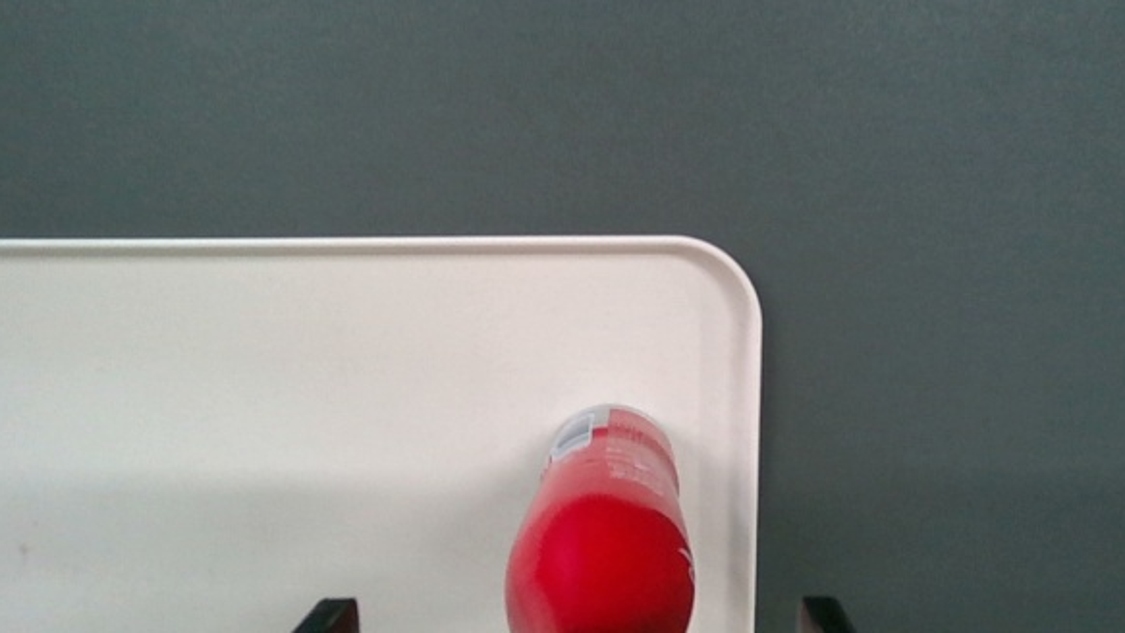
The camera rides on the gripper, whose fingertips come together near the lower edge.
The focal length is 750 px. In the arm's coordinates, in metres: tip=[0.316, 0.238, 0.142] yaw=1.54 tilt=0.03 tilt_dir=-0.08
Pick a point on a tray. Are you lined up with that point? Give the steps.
Tray: at (247, 431)
Spot straight below the gripper: (577, 567)
Offset right in the image ≈ -0.145 m
Offset up in the image ≈ 0.001 m
Image right, in the arm's axes = (cos(yaw), sin(yaw)) = (cos(1.54), sin(1.54)) = (0.031, 1.000)
Image up, in the arm's axes = (-sin(yaw), cos(yaw)) = (-1.000, 0.031)
Move = offset right · image right + offset up · image up = -0.145 · (0.031, 1.000) + 0.001 · (-1.000, 0.031) = (-0.005, -0.145) m
Target = tip + move = (0.316, 0.238) + (-0.005, -0.145) = (0.311, 0.093) m
Distance to move = √((-0.005)² + (-0.145)²) = 0.145 m
Lined up (within 0.02 m)? 0.145 ≥ 0.02, so no
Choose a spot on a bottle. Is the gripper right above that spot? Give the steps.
Bottle: at (599, 568)
Spot straight below the gripper: (577, 567)
Offset right in the image ≈ 0.005 m
Offset up in the image ≈ -0.001 m
Image right, in the arm's axes = (cos(yaw), sin(yaw)) = (cos(1.54), sin(1.54)) = (0.031, 1.000)
Image up, in the arm's axes = (-sin(yaw), cos(yaw)) = (-1.000, 0.031)
Move = offset right · image right + offset up · image up = 0.005 · (0.031, 1.000) + (-0.001) · (-1.000, 0.031) = (0.001, 0.005) m
Target = tip + move = (0.316, 0.238) + (0.001, 0.005) = (0.317, 0.243) m
Distance to move = √(0.001² + 0.005²) = 0.005 m
Lined up (within 0.02 m)? 0.005 < 0.02, so yes
